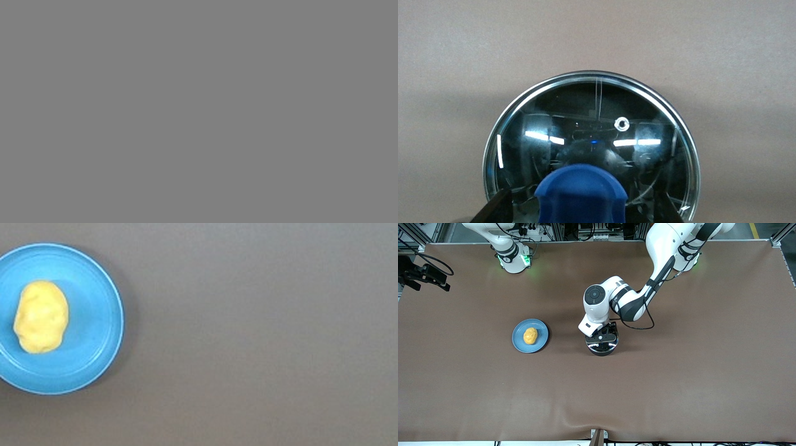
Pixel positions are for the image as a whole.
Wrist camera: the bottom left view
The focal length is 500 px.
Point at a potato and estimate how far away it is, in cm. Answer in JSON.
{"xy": [40, 317], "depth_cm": 60.6}
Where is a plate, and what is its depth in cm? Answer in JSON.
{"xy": [93, 353], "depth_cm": 66.4}
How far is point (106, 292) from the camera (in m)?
0.648
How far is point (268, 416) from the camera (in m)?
0.689
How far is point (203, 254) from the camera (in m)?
0.651
